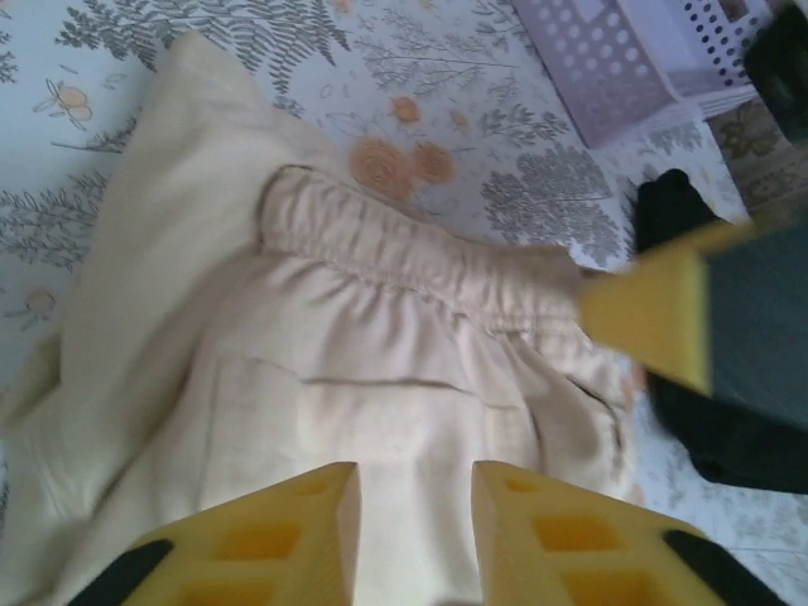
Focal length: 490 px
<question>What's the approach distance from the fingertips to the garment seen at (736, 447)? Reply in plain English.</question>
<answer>About 20.5 centimetres along the axis.</answer>
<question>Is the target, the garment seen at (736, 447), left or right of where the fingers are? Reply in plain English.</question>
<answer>Right.</answer>
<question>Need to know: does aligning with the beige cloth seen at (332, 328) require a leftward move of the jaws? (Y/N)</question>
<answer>Y.</answer>
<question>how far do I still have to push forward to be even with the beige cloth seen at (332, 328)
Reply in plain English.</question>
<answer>9.2 centimetres.</answer>
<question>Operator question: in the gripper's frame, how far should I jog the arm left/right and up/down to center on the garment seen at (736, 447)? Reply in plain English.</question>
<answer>It's 23.7 centimetres right and 17.7 centimetres down.</answer>
